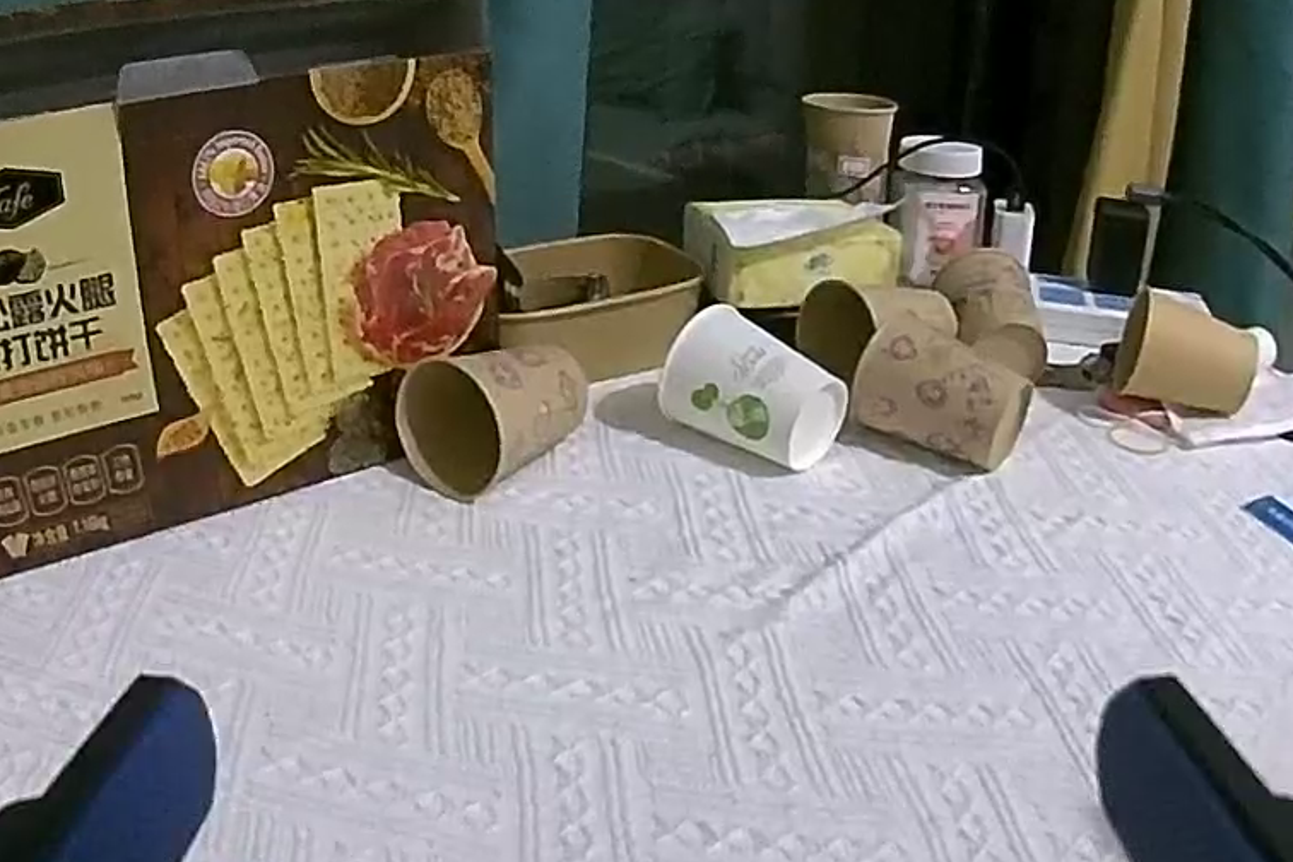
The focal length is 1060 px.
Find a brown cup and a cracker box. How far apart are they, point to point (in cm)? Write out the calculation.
Brown cup: at (488, 413), depth ≈ 55.2 cm
Cracker box: at (154, 252), depth ≈ 44.2 cm
Offset in the image plane ≈ 16.0 cm
Depth offset = 55.2 - 44.2 = 11.0 cm
Total distance = √(offset in the image plane² + depth offset²) = √(16.0² + 11.0²) = 19.4 cm
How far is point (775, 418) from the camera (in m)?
0.541
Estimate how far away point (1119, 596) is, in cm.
45.4
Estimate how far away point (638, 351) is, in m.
0.661
